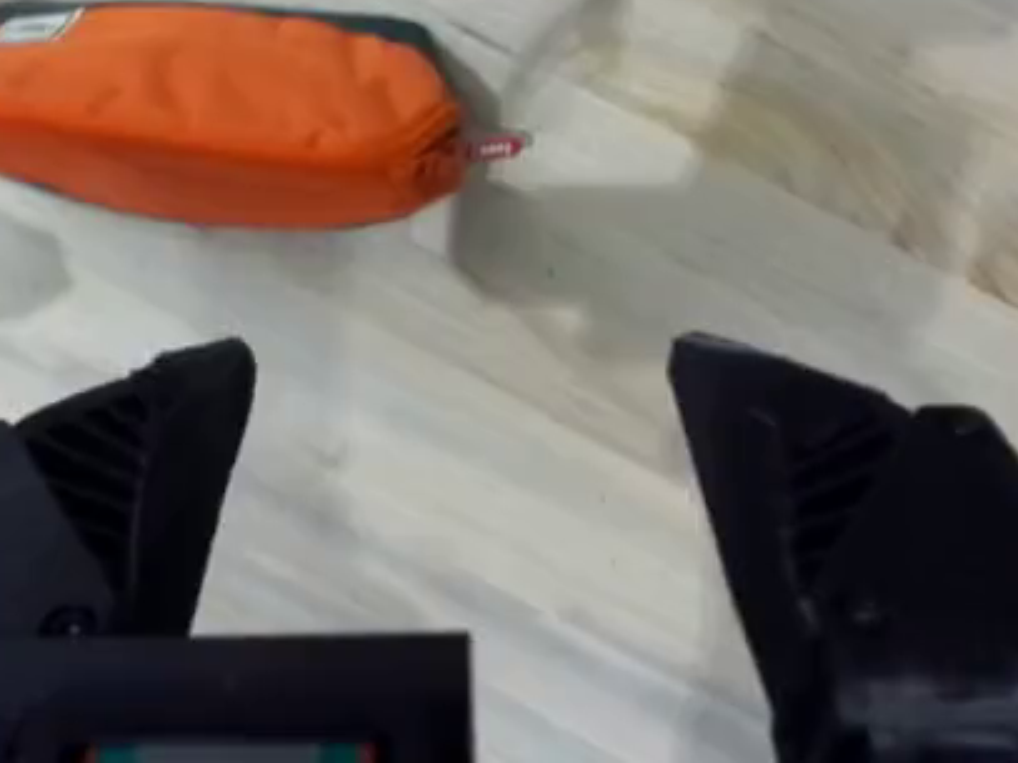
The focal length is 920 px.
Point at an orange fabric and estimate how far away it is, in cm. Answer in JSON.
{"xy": [198, 113], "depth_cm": 31.0}
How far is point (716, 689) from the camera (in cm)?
43.4
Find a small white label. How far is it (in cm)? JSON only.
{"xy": [26, 28], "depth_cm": 36.2}
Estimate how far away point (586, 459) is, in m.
0.415
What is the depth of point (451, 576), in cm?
44.6
